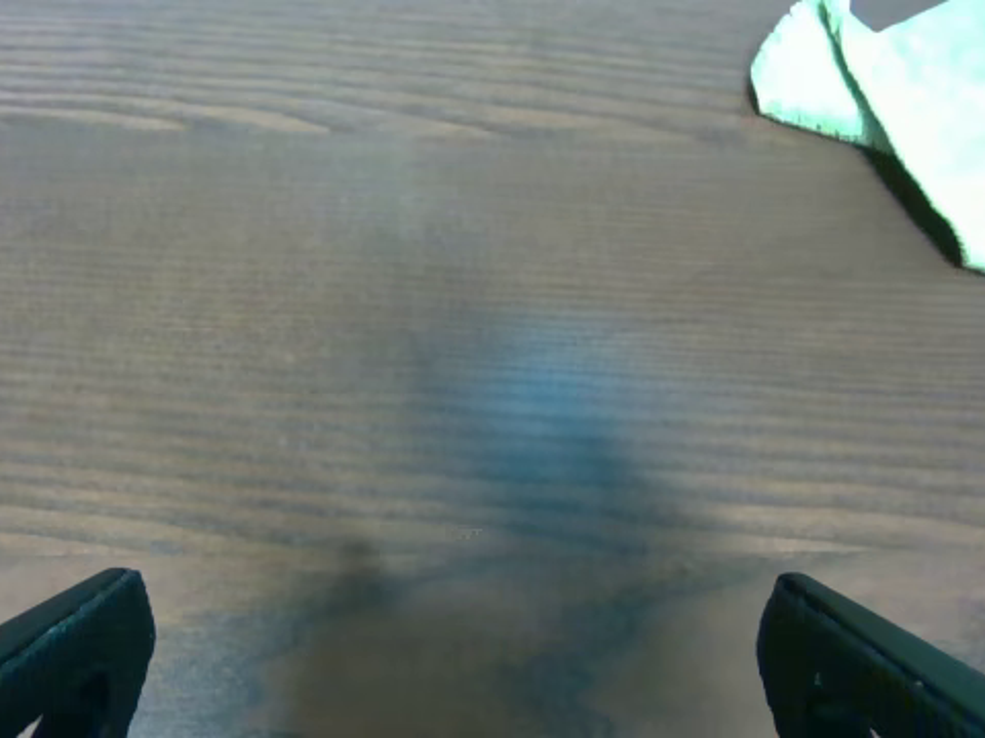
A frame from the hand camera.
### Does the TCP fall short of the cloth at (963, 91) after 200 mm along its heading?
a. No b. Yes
b. Yes

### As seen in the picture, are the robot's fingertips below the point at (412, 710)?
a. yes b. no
b. no

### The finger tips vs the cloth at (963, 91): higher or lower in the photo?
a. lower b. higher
a. lower

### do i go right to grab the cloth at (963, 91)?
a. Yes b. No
a. Yes

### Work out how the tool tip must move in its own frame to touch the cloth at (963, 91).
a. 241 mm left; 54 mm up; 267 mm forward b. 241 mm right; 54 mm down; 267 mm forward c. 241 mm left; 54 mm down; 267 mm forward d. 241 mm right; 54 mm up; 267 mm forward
d. 241 mm right; 54 mm up; 267 mm forward

